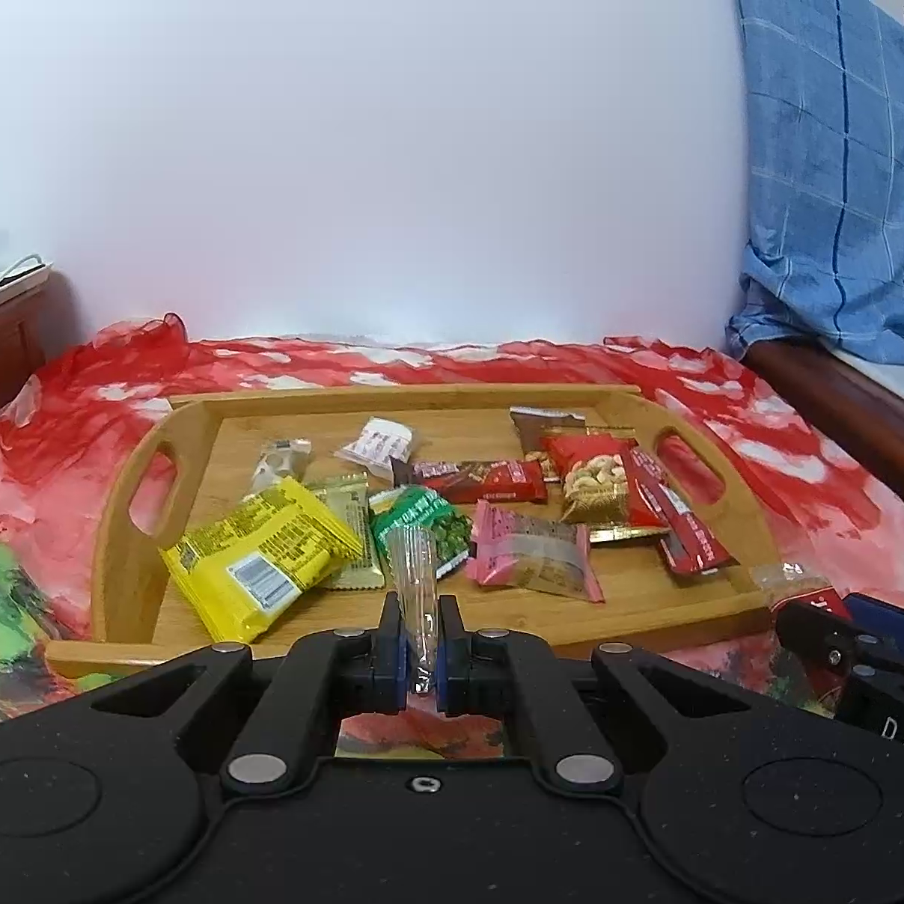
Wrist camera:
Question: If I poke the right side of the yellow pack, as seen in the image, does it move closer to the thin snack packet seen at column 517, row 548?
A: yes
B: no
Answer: B: no

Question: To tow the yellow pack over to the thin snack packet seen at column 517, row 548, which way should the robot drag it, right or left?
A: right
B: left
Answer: A: right

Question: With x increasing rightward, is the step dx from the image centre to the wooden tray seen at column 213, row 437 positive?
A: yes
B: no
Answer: B: no

